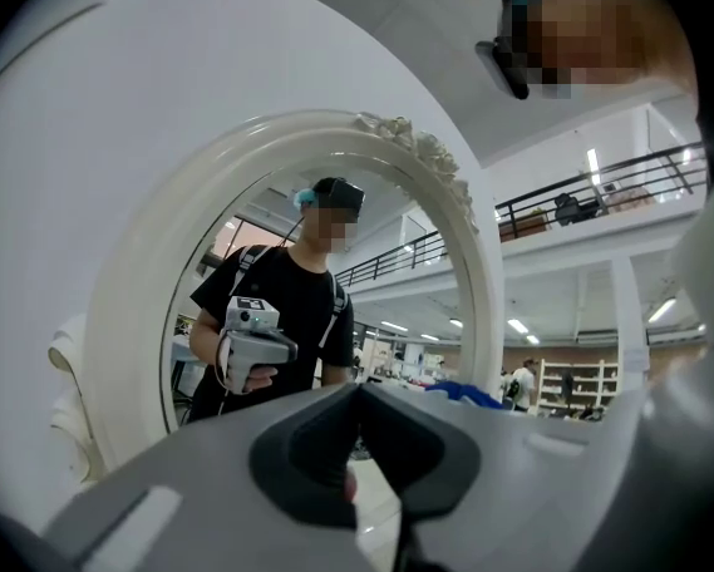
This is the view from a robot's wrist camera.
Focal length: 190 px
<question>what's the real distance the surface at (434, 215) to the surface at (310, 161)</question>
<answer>Looks like 25.4 centimetres.</answer>
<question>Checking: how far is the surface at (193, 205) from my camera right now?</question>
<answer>The surface at (193, 205) sits about 10.2 centimetres away.</answer>
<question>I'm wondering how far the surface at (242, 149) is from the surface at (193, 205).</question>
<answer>Around 6.3 centimetres, point to point.</answer>
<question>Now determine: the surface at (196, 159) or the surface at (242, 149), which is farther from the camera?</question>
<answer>The surface at (242, 149) lies farther out.</answer>
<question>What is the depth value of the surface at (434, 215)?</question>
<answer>Maybe 34.5 centimetres.</answer>
